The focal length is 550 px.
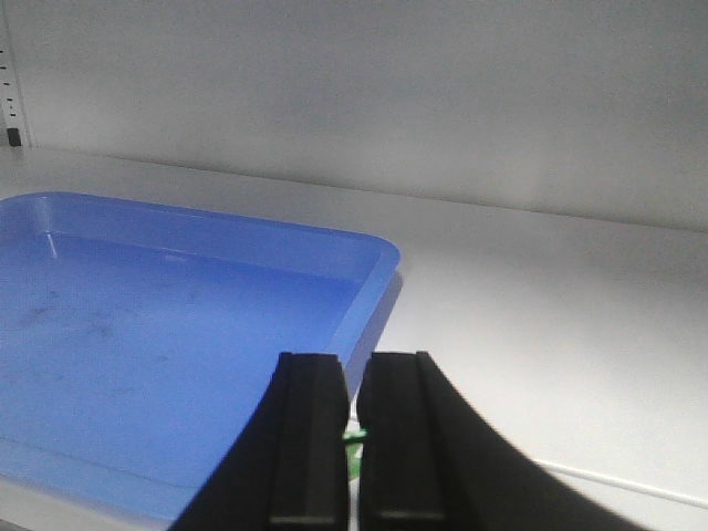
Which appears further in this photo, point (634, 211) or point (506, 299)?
point (634, 211)

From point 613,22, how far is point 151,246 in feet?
1.440

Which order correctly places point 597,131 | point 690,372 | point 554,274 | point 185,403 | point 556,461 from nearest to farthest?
point 556,461, point 185,403, point 690,372, point 554,274, point 597,131

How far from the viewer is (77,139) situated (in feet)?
2.311

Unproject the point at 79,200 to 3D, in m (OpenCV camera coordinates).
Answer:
(-0.226, -0.039, 0.454)

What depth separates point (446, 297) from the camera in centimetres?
38.7

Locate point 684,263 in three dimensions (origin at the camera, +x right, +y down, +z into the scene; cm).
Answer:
(27.1, 1.3, 45.3)

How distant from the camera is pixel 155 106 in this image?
2.143 feet

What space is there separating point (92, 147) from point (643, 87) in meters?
0.628

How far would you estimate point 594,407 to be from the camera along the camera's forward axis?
285 millimetres

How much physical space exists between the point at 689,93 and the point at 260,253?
40.0cm

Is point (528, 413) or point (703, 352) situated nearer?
point (528, 413)

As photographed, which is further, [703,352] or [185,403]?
[703,352]

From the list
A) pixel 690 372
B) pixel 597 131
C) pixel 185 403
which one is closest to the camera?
pixel 185 403

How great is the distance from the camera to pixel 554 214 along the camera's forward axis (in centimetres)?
56.0

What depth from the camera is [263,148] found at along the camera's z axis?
63.2cm

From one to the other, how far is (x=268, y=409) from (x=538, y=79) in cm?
49.9

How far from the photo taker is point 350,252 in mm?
398

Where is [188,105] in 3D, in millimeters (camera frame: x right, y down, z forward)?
(-192, -166, 640)

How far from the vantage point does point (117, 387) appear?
0.282m

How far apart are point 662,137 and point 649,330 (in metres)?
0.235

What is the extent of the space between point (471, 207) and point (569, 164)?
0.101 metres

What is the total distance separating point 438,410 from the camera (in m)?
0.095
